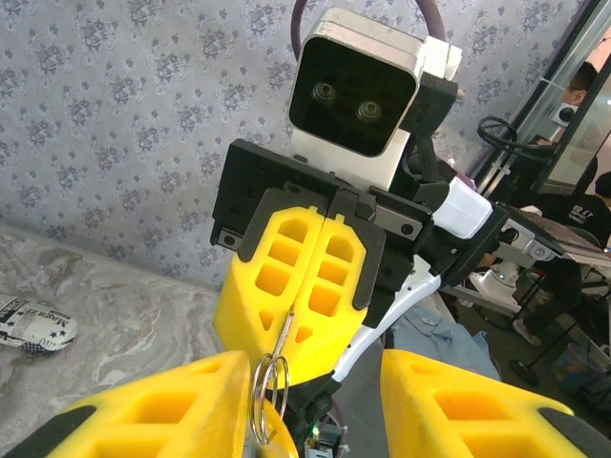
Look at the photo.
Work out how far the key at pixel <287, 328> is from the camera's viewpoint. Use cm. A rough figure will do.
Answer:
approximately 12cm
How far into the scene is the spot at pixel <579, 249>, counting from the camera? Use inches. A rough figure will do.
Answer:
approximately 27in
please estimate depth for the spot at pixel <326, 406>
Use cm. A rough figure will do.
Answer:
approximately 48cm
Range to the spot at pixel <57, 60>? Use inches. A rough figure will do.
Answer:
approximately 24in
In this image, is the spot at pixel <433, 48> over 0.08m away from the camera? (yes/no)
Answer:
yes
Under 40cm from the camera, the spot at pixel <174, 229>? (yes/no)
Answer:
no
